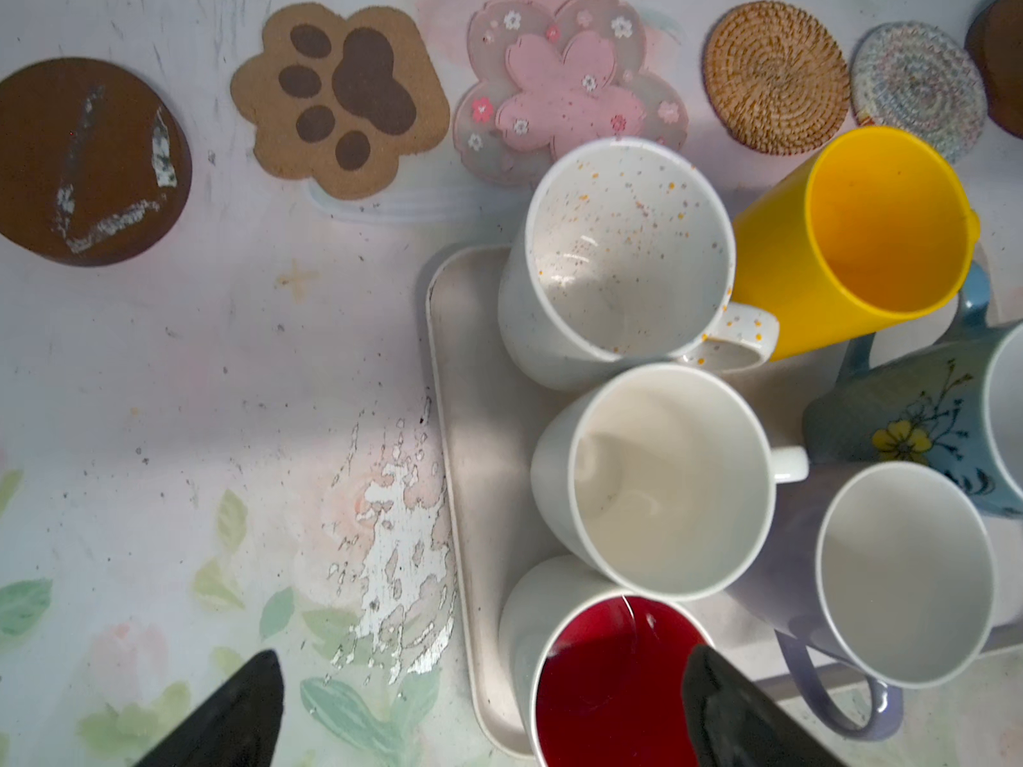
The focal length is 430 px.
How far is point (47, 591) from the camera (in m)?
0.223
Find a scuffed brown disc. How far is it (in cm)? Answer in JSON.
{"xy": [79, 168], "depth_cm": 23.4}
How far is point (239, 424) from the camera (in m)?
0.241
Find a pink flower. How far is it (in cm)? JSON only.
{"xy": [568, 101], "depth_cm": 28.0}
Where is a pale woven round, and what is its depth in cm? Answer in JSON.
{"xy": [918, 88], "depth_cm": 30.9}
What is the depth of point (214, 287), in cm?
24.6
